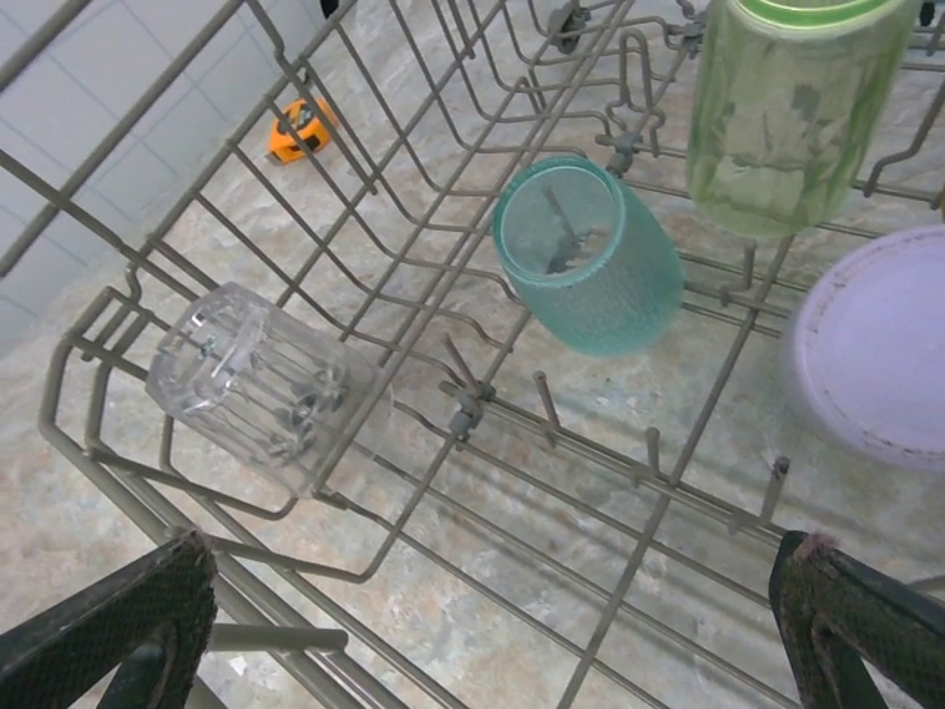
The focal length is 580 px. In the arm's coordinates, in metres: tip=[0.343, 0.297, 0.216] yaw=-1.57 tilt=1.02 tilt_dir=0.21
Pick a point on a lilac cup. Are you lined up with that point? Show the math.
Lilac cup: pixel (871, 347)
Going straight down, the gripper lands at: (631, 647)
Gap right in the picture ≈ 0.083 m
Gap up in the picture ≈ 0.056 m
Picture right, in the arm's axes = (cos(yaw), sin(yaw)) = (cos(-1.57), sin(-1.57)) = (0.001, -1.000)
Picture up, in the arm's axes = (-sin(yaw), cos(yaw)) = (1.000, 0.001)
Move = gap right × picture right + gap up × picture up = 0.083 × (0.001, -1.000) + 0.056 × (1.000, 0.001) = (0.056, -0.083) m
Target = tip + move = (0.343, 0.297) + (0.056, -0.083) = (0.399, 0.214) m
Distance to move = √(0.056² + (-0.083)²) = 0.100 m
Lined up (within 0.02 m)? 0.100 ≥ 0.02, so no
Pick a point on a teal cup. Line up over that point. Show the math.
Teal cup: pixel (591, 259)
Going straight down, the gripper lands at: (631, 647)
Gap right in the picture ≈ 0.014 m (measured parallel to the ground, though from here the point appears left of the landing spot)
Gap up in the picture ≈ 0.126 m
Picture right, in the arm's axes = (cos(yaw), sin(yaw)) = (cos(-1.57), sin(-1.57)) = (0.001, -1.000)
Picture up, in the arm's axes = (-sin(yaw), cos(yaw)) = (1.000, 0.001)
Move = gap right × picture right + gap up × picture up = 0.014 × (0.001, -1.000) + 0.126 × (1.000, 0.001) = (0.126, -0.014) m
Target = tip + move = (0.343, 0.297) + (0.126, -0.014) = (0.469, 0.283) m
Distance to move = √(0.126² + (-0.014)²) = 0.127 m
Lined up before the move (within 0.02 m)? 0.127 ≥ 0.02, so no
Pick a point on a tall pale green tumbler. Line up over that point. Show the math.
Tall pale green tumbler: pixel (798, 111)
Going straight down, the gripper lands at: (631, 647)
Gap right in the picture ≈ 0.096 m
Gap up in the picture ≈ 0.164 m
Picture right, in the arm's axes = (cos(yaw), sin(yaw)) = (cos(-1.57), sin(-1.57)) = (0.001, -1.000)
Picture up, in the arm's axes = (-sin(yaw), cos(yaw)) = (1.000, 0.001)
Move = gap right × picture right + gap up × picture up = 0.096 × (0.001, -1.000) + 0.164 × (1.000, 0.001) = (0.164, -0.096) m
Target = tip + move = (0.343, 0.297) + (0.164, -0.096) = (0.507, 0.201) m
Distance to move = √(0.164² + (-0.096)²) = 0.190 m
Lined up before the move (within 0.02 m)? 0.190 ≥ 0.02, so no
